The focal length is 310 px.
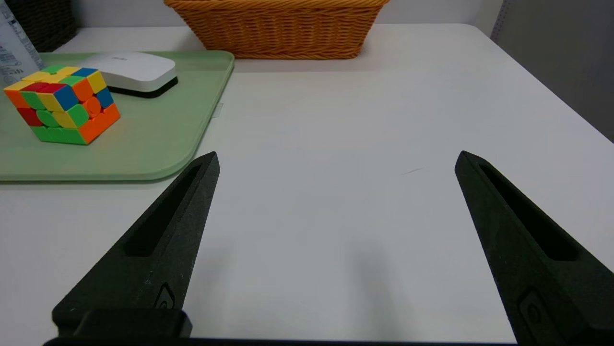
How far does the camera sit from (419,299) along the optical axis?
7.41 inches

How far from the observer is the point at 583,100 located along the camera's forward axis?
678 mm

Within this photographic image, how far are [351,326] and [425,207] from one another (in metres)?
0.111

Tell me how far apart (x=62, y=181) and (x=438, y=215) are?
1.042 ft

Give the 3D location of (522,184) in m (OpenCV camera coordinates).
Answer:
(0.179, 0.008, 0.260)

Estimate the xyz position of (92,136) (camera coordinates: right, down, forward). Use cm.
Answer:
(-21.7, -3.9, 30.8)

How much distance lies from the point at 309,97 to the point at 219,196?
0.177 m

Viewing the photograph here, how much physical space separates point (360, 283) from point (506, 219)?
126 millimetres

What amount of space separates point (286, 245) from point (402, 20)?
0.520m

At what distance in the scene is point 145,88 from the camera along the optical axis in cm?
36.0

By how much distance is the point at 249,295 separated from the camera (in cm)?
19.2

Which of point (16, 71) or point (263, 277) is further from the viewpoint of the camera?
point (16, 71)

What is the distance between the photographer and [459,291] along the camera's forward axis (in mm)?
191

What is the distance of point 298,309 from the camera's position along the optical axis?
0.185 m

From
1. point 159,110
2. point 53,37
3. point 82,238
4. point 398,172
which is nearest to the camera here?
point 82,238

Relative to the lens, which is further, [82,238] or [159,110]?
[159,110]

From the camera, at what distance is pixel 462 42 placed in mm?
500

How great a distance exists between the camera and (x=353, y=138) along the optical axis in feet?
1.017

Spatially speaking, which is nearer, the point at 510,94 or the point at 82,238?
the point at 82,238

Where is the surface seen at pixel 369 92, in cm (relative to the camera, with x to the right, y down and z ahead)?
(7.4, -10.1, 38.1)

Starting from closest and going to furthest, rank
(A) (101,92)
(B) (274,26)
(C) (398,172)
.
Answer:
(C) (398,172) → (A) (101,92) → (B) (274,26)

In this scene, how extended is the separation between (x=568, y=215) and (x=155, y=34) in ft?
2.094

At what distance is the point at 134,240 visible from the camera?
0.258 ft
